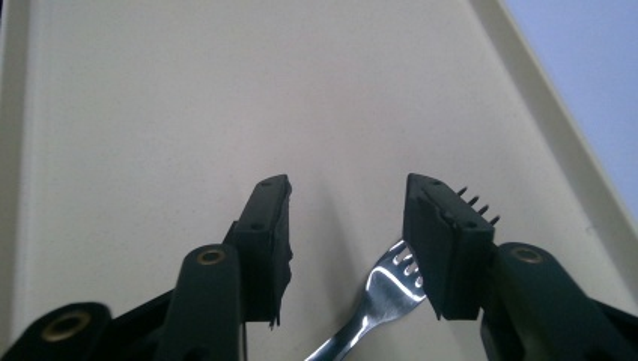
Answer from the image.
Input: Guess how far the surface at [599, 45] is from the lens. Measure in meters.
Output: 0.184m
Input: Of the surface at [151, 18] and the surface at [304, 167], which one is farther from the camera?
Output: the surface at [151, 18]
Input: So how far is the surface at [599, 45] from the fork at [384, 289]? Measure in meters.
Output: 0.184m
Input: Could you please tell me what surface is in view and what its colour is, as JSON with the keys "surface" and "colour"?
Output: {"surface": "shallow tray with raised edges", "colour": "off-white"}
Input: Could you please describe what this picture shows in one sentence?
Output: A dark two-fingered gripper is open above a pale tray with a shiny metal fork lying in it, partly hidden behind the right finger.
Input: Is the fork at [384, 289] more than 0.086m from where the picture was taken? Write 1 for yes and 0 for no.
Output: 1
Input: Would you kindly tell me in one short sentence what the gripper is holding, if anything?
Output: The gripper is open and isn't holding anything.
